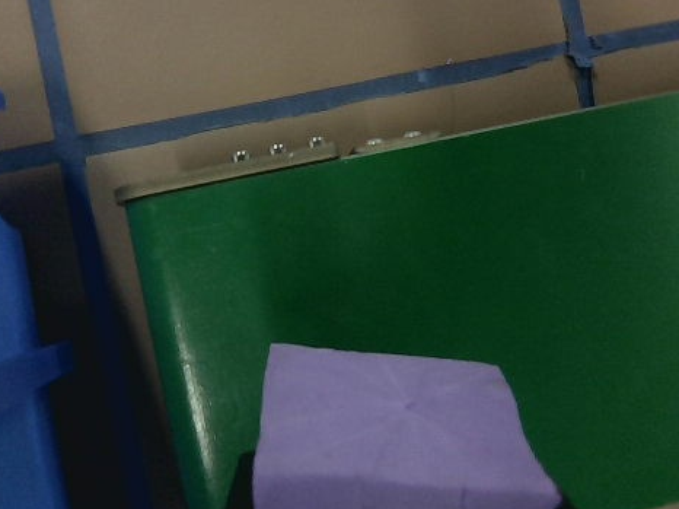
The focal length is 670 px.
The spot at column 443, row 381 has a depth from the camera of 6 inches.
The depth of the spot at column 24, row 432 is 10 inches.
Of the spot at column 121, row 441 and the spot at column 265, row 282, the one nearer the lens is the spot at column 265, row 282.
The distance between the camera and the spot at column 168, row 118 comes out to 12 inches.
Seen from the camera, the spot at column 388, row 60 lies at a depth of 12 inches.
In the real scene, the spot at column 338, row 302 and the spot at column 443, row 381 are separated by 3 inches, point to point.
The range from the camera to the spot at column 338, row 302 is 9 inches.
